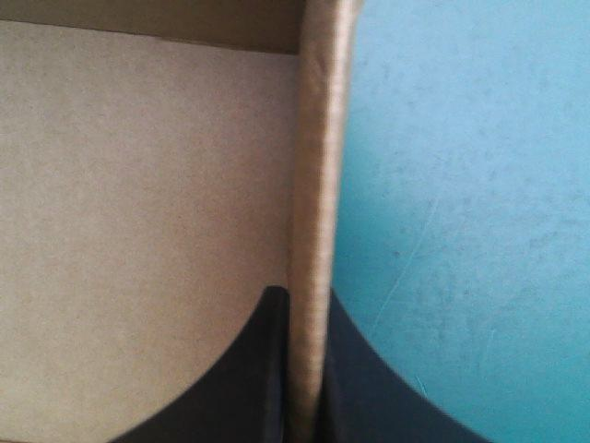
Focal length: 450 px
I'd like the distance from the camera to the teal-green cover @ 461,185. about 0.175 meters
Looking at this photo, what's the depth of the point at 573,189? about 0.173 meters
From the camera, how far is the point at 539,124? about 0.171 meters
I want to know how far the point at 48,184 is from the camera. about 0.180 meters
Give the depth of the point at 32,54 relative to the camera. about 0.172 meters
